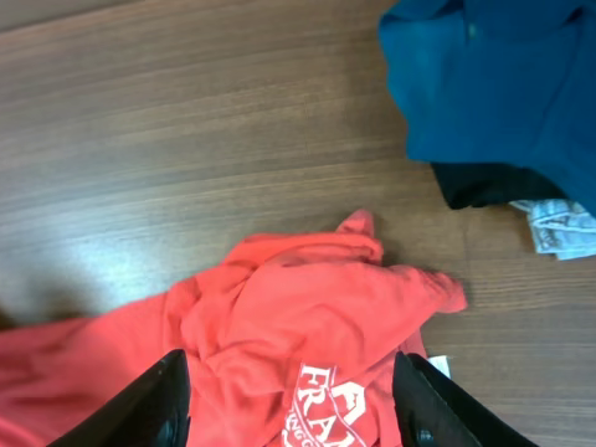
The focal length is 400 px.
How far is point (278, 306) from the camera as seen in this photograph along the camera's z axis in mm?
339

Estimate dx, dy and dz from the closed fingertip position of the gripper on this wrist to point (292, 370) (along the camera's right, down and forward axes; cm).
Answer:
(-0.5, 8.8, 24.0)

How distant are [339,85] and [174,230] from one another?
8.75 inches

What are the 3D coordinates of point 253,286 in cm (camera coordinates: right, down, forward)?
(-3.7, 5.3, 34.4)

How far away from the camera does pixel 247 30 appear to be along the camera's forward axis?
0.434 m

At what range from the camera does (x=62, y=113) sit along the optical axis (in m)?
0.459

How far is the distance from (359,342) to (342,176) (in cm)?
15.5

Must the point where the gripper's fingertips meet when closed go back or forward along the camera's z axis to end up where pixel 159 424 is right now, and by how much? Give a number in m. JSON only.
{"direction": "back", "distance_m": 0.021}

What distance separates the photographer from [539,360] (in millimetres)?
332

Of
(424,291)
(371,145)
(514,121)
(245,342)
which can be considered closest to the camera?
(514,121)

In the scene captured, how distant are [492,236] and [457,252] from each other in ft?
0.110

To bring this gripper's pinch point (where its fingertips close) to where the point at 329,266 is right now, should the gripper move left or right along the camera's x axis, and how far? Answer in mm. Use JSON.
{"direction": "right", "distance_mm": 25}

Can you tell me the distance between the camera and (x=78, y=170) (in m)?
0.442

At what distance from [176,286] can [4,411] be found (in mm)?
203

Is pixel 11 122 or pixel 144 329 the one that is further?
pixel 11 122

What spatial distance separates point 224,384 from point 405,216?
0.219 m

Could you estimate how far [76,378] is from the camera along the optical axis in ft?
1.308

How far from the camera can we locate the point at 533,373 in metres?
0.332

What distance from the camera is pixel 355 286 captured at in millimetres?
322

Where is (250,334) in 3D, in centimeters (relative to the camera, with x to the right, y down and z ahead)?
(-4.1, 9.6, 35.0)

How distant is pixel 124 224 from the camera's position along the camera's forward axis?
1.380ft

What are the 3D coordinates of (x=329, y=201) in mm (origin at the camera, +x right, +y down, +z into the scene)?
(30, -21, 386)

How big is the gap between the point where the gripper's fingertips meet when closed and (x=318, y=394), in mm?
250

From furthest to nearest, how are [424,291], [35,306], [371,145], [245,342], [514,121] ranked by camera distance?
[35,306], [371,145], [245,342], [424,291], [514,121]

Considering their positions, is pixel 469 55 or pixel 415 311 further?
pixel 415 311

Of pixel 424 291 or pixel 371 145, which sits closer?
pixel 424 291

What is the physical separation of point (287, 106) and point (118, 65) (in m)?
0.207
